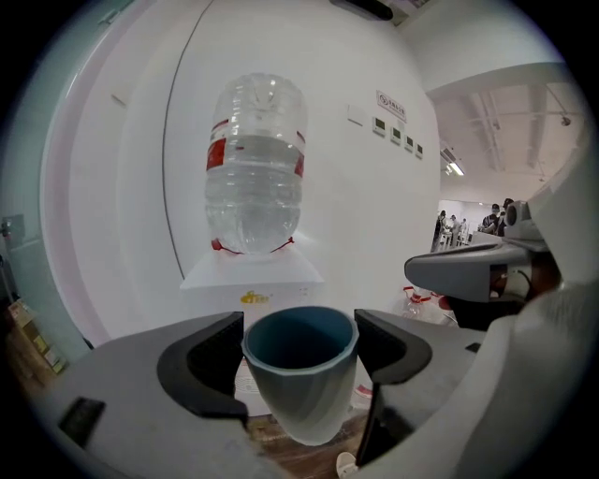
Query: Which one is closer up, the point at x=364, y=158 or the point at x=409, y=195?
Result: point at x=364, y=158
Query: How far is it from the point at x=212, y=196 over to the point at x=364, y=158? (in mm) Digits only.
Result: 655
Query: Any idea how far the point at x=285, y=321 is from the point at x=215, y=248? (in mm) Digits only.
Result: 277
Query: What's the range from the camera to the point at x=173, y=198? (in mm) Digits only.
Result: 372
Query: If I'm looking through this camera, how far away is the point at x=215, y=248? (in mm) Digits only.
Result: 297
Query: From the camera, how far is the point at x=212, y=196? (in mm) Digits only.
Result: 257
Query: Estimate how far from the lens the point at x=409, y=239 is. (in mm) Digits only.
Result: 814
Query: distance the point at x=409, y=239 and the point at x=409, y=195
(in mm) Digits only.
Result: 294
